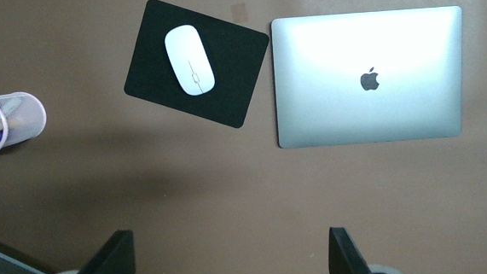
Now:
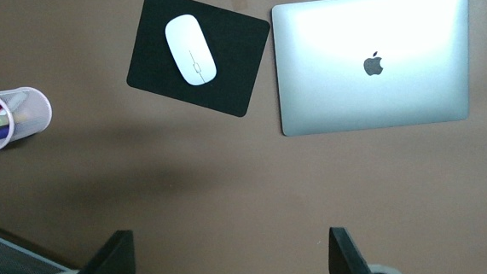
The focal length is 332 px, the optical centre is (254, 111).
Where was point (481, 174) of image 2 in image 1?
[472, 190]
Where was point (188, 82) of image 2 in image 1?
[186, 92]
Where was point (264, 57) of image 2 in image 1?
[263, 70]
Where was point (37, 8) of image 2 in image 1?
[36, 14]
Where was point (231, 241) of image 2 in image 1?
[224, 252]
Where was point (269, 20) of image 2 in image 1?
[268, 33]
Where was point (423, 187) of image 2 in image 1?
[416, 202]
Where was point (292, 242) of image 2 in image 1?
[286, 255]
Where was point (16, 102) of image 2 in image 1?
[11, 107]
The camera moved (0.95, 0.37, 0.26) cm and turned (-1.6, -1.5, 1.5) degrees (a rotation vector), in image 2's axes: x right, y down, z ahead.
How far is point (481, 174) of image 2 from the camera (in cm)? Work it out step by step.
In image 1: (472, 190)
Lens distortion: small
With the camera's turn undone = (472, 190) rotated by (1.6, 1.5, -1.5) degrees = (485, 176)
Parallax in x = 485 - 481 = 4 px, too small to triangulate
Estimated depth ~ 55.2 cm
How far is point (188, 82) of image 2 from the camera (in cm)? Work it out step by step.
In image 1: (186, 92)
Lens distortion: small
With the camera's turn undone = (186, 92) rotated by (1.6, 1.5, -1.5) degrees = (194, 84)
Parallax in x = 194 - 188 = 6 px, too small to triangulate
Estimated depth ~ 52.9 cm
